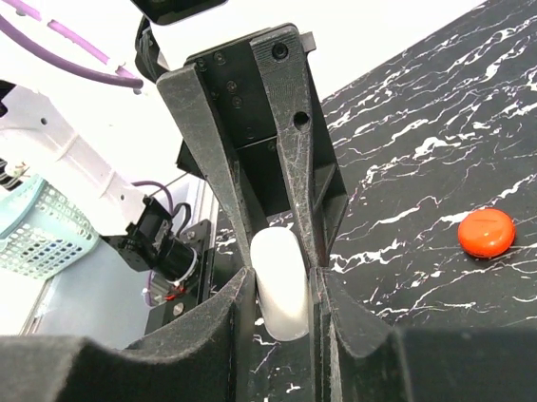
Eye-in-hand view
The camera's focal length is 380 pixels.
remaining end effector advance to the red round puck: 13.0 cm
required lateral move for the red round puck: right
